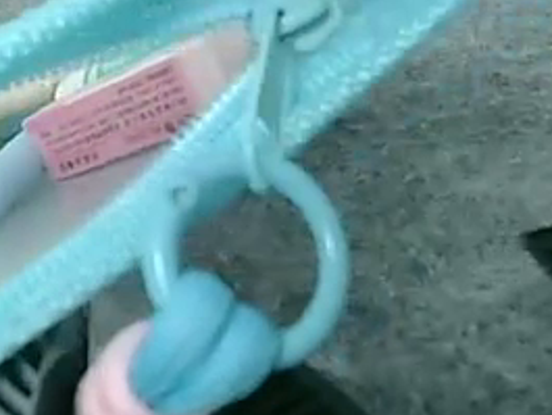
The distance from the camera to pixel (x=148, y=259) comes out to 0.107 m.
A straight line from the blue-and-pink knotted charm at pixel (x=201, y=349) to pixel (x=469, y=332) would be 0.146 m long.
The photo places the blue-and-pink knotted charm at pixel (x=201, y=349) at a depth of 0.101 m.
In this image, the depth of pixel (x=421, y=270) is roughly 0.247 m.
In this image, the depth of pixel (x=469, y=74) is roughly 0.286 m.
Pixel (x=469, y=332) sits 0.236 m from the camera.
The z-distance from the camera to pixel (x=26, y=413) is 0.103 m.
